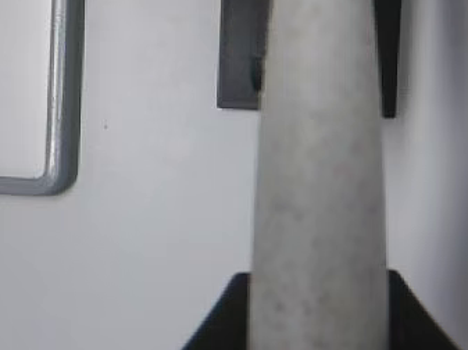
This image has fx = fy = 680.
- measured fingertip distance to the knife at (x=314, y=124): 48 mm
